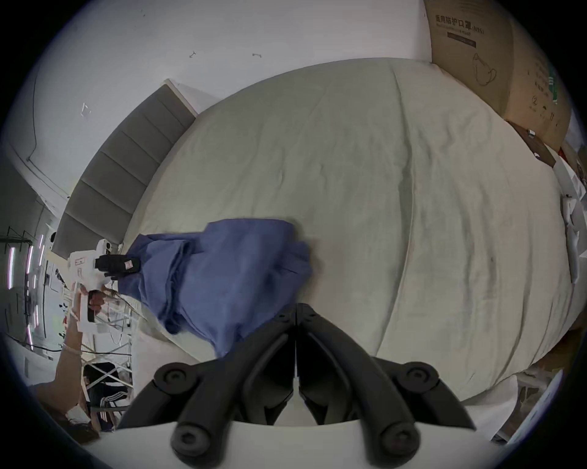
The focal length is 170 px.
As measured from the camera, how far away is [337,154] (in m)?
0.265

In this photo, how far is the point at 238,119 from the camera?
1.622 feet

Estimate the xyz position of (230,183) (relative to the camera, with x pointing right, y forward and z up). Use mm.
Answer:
(-130, 335, 107)

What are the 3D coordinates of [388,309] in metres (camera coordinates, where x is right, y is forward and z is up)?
(0.101, 0.156, -0.079)

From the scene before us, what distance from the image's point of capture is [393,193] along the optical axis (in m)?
0.205

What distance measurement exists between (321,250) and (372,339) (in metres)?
0.120

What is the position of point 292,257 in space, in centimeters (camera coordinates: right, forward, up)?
(-0.1, 20.4, -2.7)

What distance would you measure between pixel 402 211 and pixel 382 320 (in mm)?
134

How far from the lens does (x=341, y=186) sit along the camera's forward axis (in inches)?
9.33

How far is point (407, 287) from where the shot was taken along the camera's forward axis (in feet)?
0.515

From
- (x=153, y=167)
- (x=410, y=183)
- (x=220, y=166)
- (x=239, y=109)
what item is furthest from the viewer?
(x=153, y=167)

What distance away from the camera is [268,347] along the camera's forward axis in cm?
6.1

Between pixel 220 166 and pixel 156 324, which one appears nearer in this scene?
pixel 156 324

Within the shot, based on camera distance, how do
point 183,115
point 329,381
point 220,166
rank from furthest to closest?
point 183,115, point 220,166, point 329,381

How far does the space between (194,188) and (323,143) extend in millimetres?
330

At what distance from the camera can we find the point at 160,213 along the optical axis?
429 millimetres

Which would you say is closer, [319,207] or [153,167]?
[319,207]

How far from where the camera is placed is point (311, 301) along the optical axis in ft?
0.619

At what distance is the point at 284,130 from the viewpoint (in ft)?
1.152

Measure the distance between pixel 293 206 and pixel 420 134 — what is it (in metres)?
0.272

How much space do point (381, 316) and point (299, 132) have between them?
36.0 cm

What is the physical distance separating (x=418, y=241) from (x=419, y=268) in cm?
3.2

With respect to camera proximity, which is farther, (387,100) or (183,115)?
(183,115)
